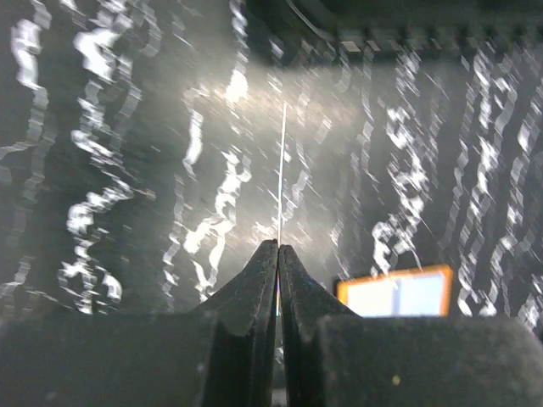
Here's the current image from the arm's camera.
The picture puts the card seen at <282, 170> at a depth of 38.5 cm.
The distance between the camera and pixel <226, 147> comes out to 36.6 cm.
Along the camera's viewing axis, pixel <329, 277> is 42.5 cm out.
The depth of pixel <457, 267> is 46.9 cm.
